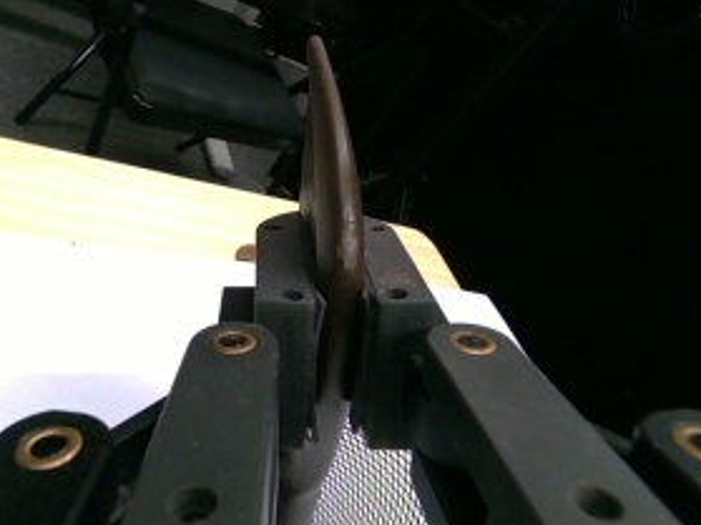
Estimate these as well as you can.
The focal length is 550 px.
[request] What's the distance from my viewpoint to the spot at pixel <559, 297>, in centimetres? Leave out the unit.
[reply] 122.7
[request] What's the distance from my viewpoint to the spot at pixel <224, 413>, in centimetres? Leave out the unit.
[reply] 6.1
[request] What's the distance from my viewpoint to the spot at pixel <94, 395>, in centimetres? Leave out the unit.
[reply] 23.6
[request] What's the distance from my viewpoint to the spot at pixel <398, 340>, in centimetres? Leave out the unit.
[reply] 8.6
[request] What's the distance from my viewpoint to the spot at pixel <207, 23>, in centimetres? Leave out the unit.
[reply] 108.5
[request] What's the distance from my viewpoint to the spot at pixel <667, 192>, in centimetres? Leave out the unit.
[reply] 109.8
